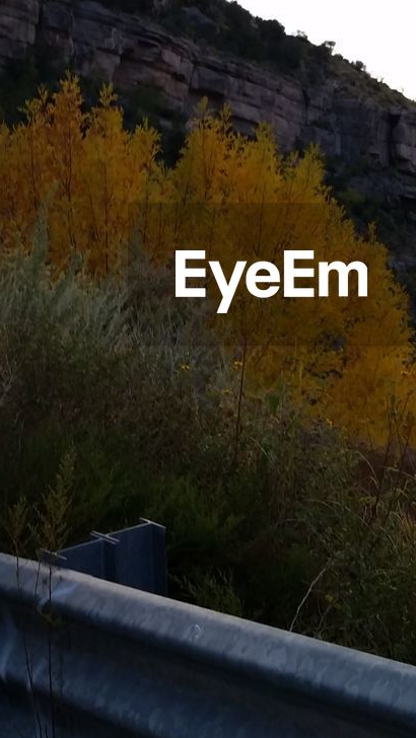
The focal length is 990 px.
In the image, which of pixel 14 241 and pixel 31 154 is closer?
pixel 14 241

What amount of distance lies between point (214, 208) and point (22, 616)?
21.9m

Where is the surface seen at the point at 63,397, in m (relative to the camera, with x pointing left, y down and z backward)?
(0.55, 0.11, -3.82)

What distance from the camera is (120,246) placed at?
643 inches

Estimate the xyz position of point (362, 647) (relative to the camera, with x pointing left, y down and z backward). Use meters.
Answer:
(-0.43, 0.76, -2.80)

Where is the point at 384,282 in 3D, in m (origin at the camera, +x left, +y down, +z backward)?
(-5.37, -2.64, -29.86)

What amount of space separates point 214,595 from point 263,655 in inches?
38.9

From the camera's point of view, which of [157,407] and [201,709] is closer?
[201,709]

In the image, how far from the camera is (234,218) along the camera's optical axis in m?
24.8

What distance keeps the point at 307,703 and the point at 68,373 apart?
2281 mm

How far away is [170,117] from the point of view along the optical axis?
216 ft

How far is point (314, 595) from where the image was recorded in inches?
119

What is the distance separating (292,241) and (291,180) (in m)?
2.55

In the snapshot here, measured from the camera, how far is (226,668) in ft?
6.28

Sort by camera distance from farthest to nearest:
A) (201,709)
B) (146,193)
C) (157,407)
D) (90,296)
(146,193) > (90,296) > (157,407) > (201,709)

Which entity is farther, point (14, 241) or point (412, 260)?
point (412, 260)

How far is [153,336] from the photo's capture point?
6.11m

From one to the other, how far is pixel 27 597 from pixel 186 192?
22.0 metres

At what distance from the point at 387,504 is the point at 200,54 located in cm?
7534

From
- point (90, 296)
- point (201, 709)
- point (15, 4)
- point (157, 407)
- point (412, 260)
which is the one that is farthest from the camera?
point (412, 260)

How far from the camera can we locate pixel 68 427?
3590 mm

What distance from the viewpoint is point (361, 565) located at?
293 centimetres

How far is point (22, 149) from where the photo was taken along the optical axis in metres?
24.8
